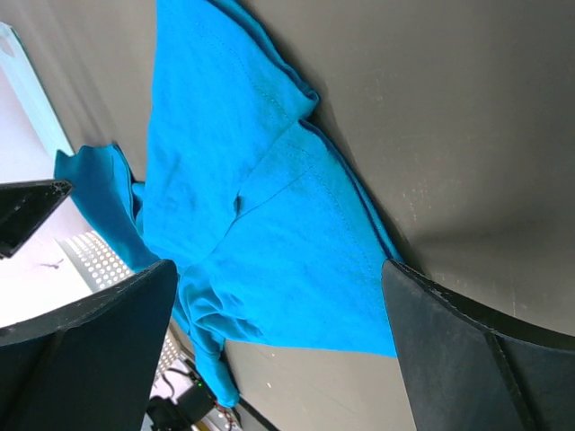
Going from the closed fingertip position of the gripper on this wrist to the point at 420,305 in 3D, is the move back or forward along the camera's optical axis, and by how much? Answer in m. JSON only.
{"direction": "back", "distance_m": 0.041}

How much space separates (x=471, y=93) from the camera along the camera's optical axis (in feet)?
0.340

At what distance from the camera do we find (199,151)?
230mm

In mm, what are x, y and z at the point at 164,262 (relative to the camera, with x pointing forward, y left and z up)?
(138, 48, -17)

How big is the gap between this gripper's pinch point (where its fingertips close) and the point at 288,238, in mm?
62

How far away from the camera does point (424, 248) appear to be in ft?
0.477

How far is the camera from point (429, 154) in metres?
0.124

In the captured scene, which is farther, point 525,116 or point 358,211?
point 358,211

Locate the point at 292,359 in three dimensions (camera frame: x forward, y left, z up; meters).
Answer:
(0.318, -0.005, -0.128)

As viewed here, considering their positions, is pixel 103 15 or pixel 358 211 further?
pixel 103 15

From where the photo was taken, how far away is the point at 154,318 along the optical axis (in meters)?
0.121

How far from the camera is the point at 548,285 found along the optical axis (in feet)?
0.378

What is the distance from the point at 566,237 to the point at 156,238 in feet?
1.040

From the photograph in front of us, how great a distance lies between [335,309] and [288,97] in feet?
0.419

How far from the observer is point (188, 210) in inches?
10.88

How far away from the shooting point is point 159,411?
25.54 inches

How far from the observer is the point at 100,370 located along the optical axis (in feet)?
0.283

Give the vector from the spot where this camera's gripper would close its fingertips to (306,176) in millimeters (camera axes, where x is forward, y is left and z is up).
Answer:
(24, -13, 41)

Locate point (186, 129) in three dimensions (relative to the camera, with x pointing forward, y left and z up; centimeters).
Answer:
(22.7, 6.5, 5.7)

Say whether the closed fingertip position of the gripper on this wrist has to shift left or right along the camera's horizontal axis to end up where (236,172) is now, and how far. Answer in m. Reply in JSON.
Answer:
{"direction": "left", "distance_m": 0.027}

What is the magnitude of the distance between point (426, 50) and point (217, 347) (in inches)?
17.28

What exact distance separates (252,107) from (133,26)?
0.122 m

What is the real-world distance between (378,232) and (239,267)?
142mm

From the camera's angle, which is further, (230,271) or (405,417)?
(230,271)

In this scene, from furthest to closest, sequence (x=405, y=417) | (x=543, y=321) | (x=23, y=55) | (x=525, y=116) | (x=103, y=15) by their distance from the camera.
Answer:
(x=23, y=55), (x=103, y=15), (x=405, y=417), (x=543, y=321), (x=525, y=116)

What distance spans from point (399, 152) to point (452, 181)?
2.2 cm

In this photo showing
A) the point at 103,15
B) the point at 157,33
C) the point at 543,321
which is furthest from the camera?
the point at 103,15
